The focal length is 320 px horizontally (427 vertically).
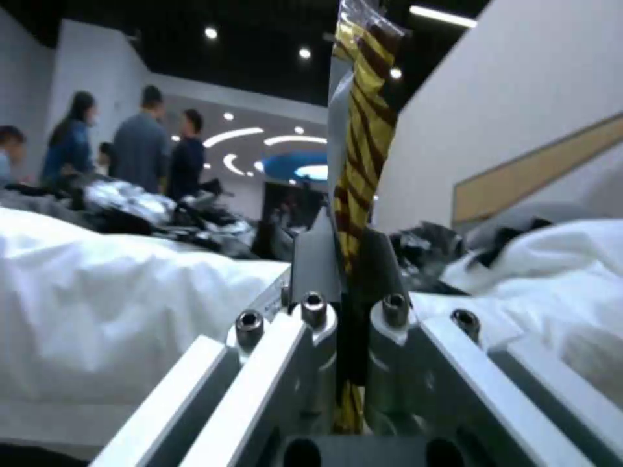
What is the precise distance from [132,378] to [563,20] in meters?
2.026

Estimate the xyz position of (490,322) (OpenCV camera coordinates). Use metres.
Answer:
(0.270, 0.100, 0.475)

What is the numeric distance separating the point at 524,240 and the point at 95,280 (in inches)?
33.85

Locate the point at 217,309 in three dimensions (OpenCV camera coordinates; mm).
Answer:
(-121, 72, 406)

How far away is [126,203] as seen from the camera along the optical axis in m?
0.562

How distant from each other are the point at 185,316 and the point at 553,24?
6.505ft

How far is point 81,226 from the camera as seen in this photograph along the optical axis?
0.530 m

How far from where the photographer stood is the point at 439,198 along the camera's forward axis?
8.035 ft

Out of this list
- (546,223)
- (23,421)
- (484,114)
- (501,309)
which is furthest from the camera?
(484,114)

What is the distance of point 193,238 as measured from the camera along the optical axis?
542 millimetres

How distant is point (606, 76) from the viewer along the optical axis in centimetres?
123.9

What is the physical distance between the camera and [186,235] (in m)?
0.546

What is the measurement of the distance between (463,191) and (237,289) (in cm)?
207.1

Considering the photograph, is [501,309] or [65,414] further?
[501,309]

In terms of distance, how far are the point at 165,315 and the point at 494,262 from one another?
0.774 meters

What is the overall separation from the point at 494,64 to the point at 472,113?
0.871ft

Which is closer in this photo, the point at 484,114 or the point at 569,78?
the point at 569,78

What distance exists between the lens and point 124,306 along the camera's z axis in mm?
385

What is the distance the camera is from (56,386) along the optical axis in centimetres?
35.7

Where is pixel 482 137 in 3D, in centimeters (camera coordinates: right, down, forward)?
(109.1, -46.8, 200.8)

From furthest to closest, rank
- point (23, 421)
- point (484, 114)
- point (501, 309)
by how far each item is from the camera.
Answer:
point (484, 114), point (501, 309), point (23, 421)

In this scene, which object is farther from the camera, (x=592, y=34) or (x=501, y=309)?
(x=592, y=34)

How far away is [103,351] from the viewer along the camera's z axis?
368 millimetres
